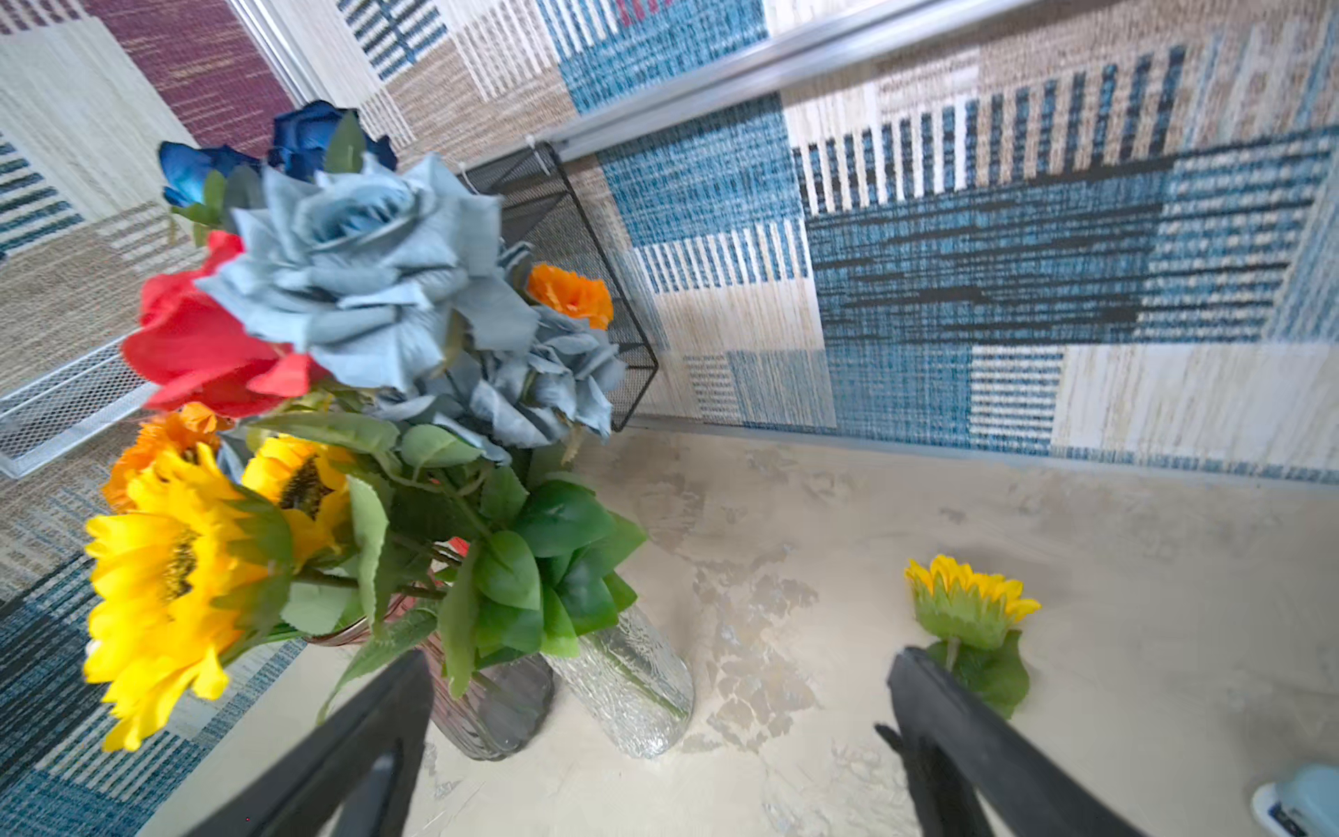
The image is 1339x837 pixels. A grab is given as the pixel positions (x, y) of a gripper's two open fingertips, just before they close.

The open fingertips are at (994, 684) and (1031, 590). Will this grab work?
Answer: No

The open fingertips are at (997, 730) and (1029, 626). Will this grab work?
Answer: No

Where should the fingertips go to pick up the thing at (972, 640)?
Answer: [[914, 626], [1035, 591]]

